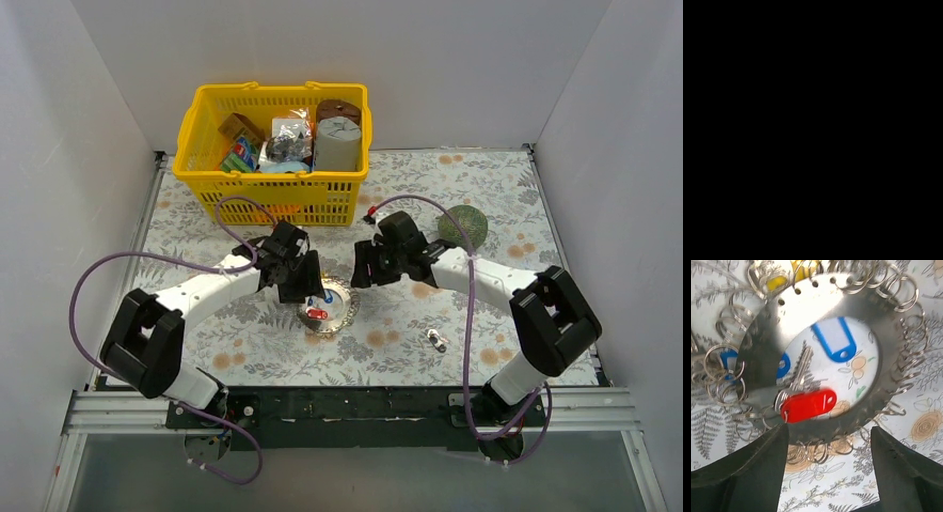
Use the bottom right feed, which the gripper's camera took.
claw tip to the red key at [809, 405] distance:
49 mm
